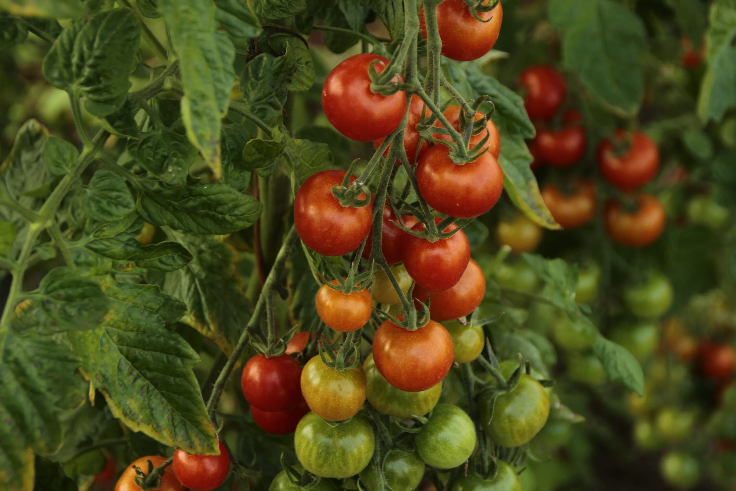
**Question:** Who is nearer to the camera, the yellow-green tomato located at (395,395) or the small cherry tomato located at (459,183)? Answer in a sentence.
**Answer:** When the yellow-green tomato located at (395,395) and the small cherry tomato located at (459,183) are compared by distance to the camera, the closer is the small cherry tomato.

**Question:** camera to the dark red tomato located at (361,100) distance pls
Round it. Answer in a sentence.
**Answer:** The distance from the camera to the dark red tomato located at (361,100) is 15 in.

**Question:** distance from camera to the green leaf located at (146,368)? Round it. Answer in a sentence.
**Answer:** From the lens, the green leaf located at (146,368) is about 16 in away.

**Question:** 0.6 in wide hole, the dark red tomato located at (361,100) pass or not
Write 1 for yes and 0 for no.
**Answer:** 0

